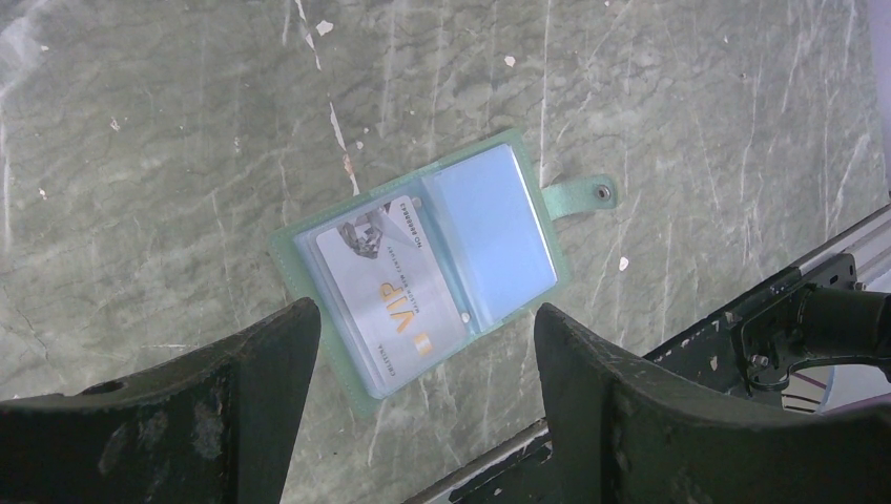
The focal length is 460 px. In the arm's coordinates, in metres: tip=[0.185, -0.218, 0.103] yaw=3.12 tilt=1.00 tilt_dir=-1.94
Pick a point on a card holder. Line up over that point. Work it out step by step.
Card holder: at (428, 257)
Going straight down, the gripper lands at: (353, 293)
Error right in the image ≈ 0.041 m
Error up in the image ≈ 0.018 m
Image right, in the arm's axes = (cos(yaw), sin(yaw)) = (cos(3.12), sin(3.12)) = (-1.000, 0.022)
Image up, in the arm's axes = (-sin(yaw), cos(yaw)) = (-0.022, -1.000)
Move = error right * image right + error up * image up = 0.041 * (-1.000, 0.022) + 0.018 * (-0.022, -1.000) = (-0.041, -0.017) m
Target = tip + move = (0.185, -0.218) + (-0.041, -0.017) = (0.144, -0.235) m
Distance to move = sqrt((-0.041)^2 + (-0.017)^2) = 0.044 m
Lined up before moving (within 0.02 m)? 0.044 >= 0.02, so no
